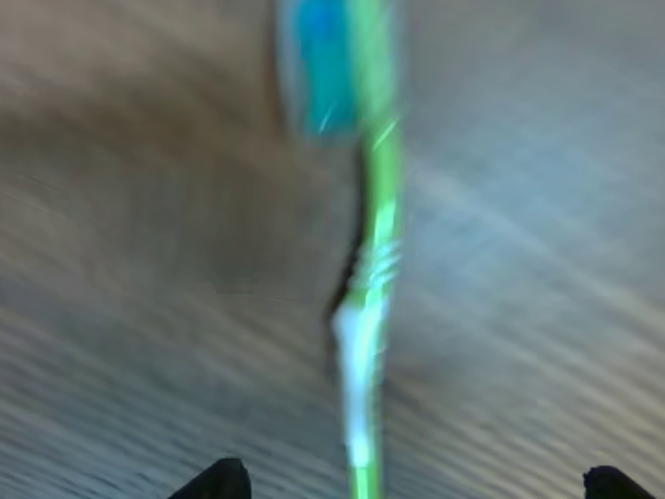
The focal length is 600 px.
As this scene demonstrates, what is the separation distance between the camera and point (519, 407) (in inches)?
5.71

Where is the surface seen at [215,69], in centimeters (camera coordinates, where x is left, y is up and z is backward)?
(2.5, 4.0, -14.0)

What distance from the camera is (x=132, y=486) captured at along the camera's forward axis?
0.14 metres

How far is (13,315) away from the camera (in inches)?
5.63

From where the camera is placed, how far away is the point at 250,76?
0.14 metres

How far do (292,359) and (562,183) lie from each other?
78 mm

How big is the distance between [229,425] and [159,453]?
0.67 inches

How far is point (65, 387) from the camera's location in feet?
0.47

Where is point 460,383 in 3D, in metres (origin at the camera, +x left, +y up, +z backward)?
(-0.032, -0.033, -0.145)

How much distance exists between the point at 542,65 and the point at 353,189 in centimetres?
5.4

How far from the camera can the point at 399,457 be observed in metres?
0.15

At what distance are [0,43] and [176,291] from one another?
6.3 centimetres

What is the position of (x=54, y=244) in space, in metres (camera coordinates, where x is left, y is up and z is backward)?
(0.060, 0.001, -0.142)

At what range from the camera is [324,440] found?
0.476ft

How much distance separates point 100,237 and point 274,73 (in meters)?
0.05

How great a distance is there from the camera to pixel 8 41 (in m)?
0.14

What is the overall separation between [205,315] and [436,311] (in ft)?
0.18

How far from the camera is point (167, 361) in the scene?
0.14 meters
